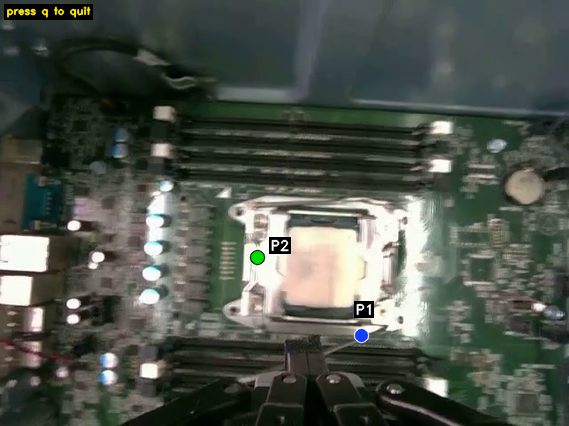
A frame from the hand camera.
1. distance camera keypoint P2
19.4 cm
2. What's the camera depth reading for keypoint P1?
19.5 cm
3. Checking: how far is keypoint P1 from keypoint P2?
7.2 cm
